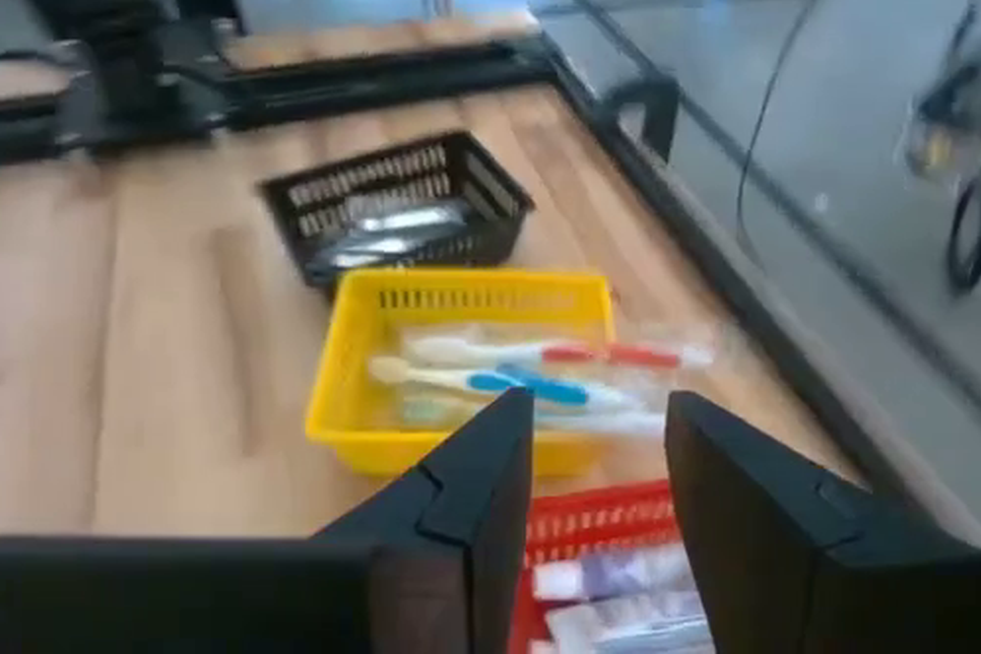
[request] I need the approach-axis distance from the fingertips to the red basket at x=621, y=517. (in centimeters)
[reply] 14.8 cm from the fingertips.
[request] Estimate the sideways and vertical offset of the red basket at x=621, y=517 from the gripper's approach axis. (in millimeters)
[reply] Move the gripper 21 mm to the right and 141 mm down.
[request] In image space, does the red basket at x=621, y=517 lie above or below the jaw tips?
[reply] In the photo, the red basket at x=621, y=517 is below the jaw tips.
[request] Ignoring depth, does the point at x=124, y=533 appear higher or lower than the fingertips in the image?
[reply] The point at x=124, y=533 is lower in the image.
